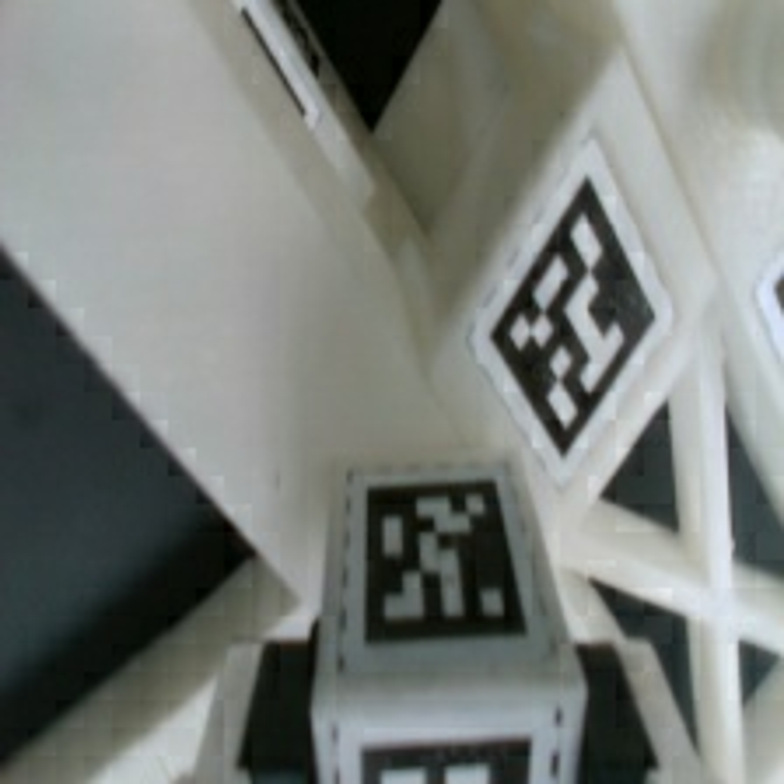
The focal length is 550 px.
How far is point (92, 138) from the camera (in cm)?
7.3
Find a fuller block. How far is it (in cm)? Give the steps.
Location: (446, 652)
Endpoints: (323, 624), (561, 624)
Size in pixels = 561 - 323 = 238 px
Real size ≈ 2.8 cm
Depth = focal length · real size / size in pixels = 550 · 2.8 / 238 = 6.5 cm
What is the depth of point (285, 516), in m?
0.09
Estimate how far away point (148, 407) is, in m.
0.08
